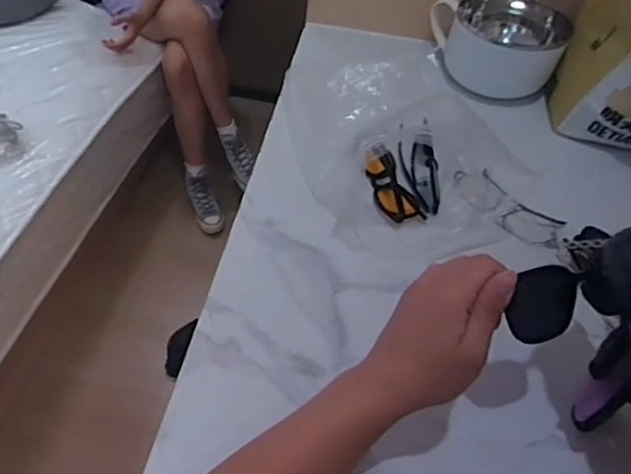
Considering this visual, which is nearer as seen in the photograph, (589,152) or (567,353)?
(567,353)

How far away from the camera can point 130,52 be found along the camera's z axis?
5.136 ft

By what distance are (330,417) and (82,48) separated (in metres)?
1.464

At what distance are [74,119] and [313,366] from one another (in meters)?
1.126

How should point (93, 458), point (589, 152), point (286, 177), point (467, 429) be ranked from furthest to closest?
point (93, 458)
point (589, 152)
point (286, 177)
point (467, 429)

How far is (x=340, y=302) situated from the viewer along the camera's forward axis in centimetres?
53.1

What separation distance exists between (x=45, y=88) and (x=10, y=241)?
1.698ft

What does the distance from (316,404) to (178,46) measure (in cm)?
142.6

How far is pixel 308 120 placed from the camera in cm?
71.7

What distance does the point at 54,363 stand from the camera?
1357 millimetres

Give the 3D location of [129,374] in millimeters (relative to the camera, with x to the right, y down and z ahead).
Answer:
(-475, 350, 1314)

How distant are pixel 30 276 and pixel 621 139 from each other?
3.928 ft

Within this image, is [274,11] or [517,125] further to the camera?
[274,11]

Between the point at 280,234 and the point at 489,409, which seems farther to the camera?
the point at 280,234

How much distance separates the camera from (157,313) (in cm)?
141.9

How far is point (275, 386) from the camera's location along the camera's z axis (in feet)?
1.521

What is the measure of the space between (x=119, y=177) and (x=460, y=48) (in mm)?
1110

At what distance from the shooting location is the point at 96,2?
1.736 m

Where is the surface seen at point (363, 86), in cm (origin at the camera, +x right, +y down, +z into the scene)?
(6.5, -20.9, 74.7)

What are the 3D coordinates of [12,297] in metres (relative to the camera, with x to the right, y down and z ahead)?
(-0.703, 0.141, 1.177)

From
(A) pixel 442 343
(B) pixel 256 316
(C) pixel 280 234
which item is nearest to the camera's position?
(A) pixel 442 343

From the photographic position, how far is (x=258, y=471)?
1.171 ft

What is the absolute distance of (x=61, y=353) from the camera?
1376 millimetres
